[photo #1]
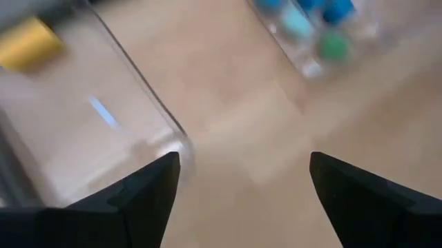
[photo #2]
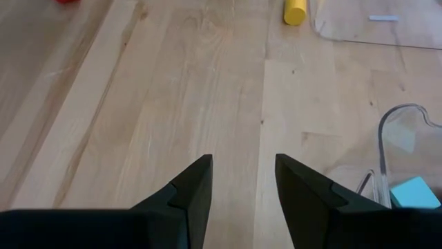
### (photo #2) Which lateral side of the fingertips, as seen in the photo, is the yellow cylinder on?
right

